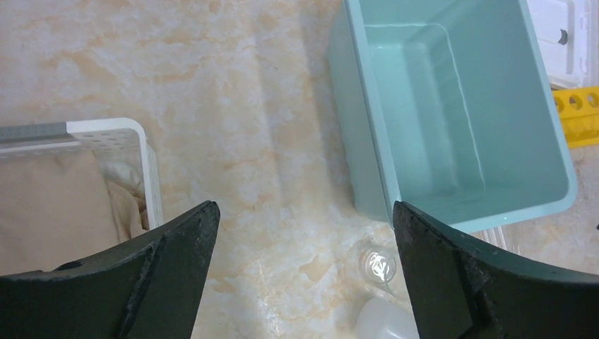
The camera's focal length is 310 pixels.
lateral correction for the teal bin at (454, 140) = right
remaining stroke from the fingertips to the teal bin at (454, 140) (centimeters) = 23.5
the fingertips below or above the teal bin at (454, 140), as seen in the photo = below
